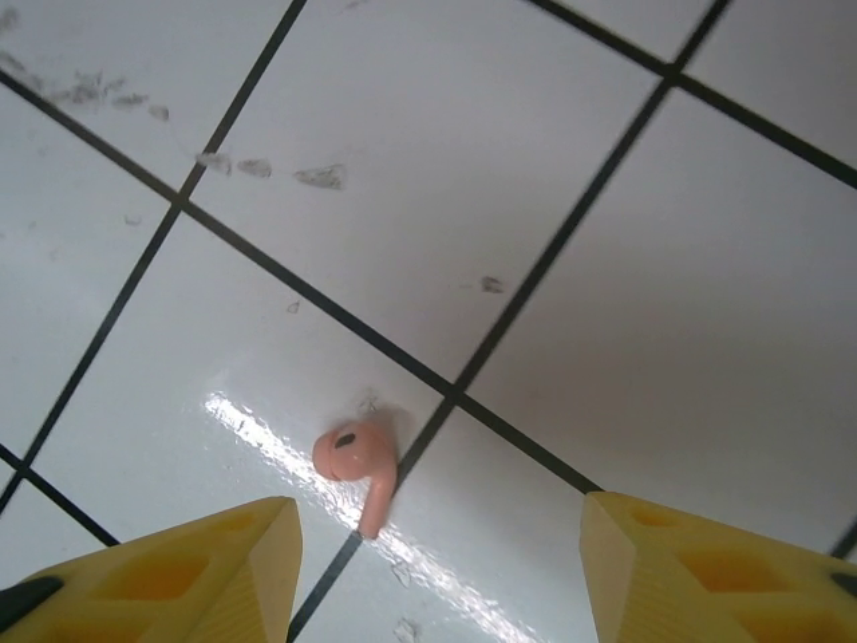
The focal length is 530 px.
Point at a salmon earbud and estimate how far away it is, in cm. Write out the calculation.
Position in the image: (358, 449)
Endpoints: (336, 429), (389, 504)
Apparent size = √((389 - 336)² + (504 - 429)²) = 92 px
Real size ≈ 2.5 cm
Distance = focal length × real size / apparent size = 530 × 2.5 / 92 = 14.4 cm
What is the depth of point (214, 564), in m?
0.068
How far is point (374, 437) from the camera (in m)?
0.139
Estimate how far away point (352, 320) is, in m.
0.149
